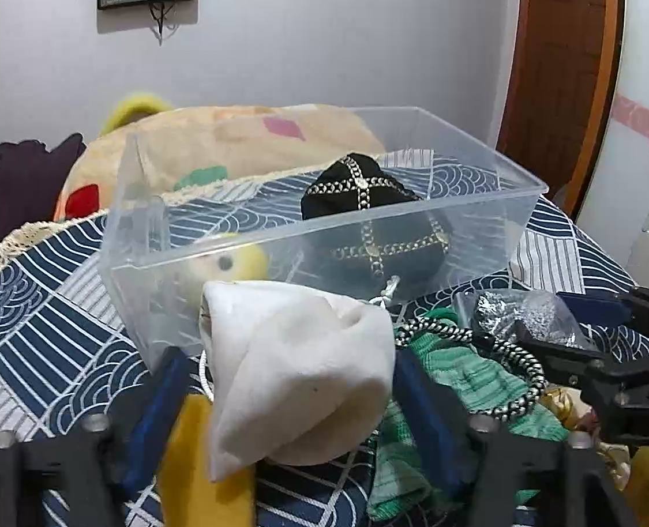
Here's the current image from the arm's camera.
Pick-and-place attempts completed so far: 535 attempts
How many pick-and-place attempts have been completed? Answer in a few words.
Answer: 535 attempts
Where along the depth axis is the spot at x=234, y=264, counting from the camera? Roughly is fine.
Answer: 0.14 m
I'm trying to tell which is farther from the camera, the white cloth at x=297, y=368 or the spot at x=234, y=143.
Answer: the spot at x=234, y=143
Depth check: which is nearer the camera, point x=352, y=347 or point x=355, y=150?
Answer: point x=352, y=347
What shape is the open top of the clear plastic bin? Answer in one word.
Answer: Rectangular
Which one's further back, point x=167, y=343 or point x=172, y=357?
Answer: point x=167, y=343
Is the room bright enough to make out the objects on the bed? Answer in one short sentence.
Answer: Yes, the room is lit well enough to see the objects clearly.
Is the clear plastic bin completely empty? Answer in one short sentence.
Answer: No, there are items inside the bin.
